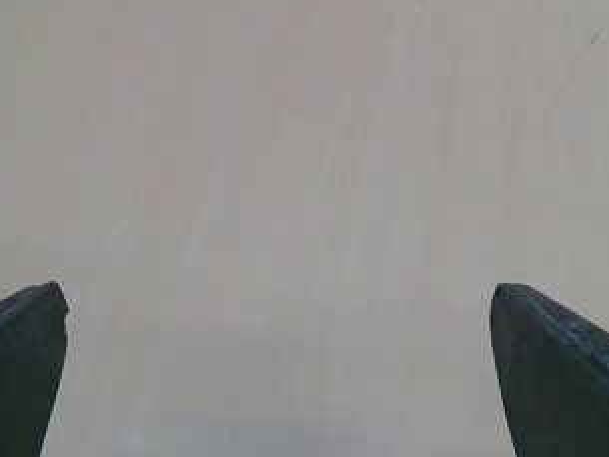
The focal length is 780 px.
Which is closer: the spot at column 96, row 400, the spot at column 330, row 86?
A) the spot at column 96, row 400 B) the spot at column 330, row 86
A) the spot at column 96, row 400
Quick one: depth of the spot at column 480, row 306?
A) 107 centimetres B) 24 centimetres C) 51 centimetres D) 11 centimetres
B) 24 centimetres
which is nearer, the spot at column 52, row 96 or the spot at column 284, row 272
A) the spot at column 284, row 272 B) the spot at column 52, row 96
A) the spot at column 284, row 272
